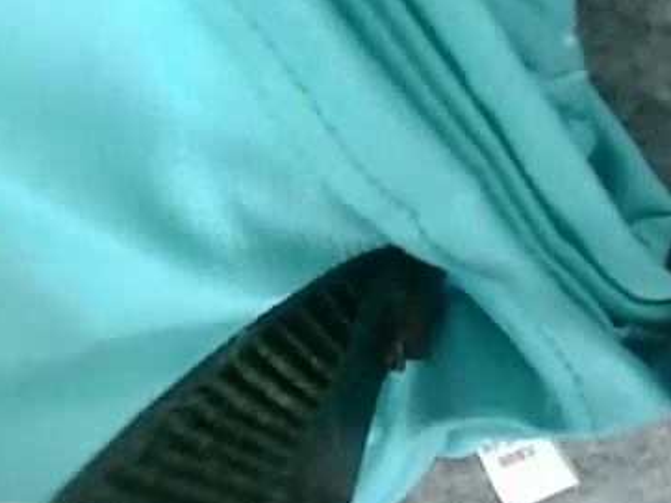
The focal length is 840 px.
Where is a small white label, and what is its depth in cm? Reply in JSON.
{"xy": [519, 470], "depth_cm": 14.2}
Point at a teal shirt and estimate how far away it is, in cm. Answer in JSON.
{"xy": [121, 64], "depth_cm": 10.7}
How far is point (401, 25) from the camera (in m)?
0.097
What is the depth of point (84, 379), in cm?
13.5
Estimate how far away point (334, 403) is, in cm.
9.8
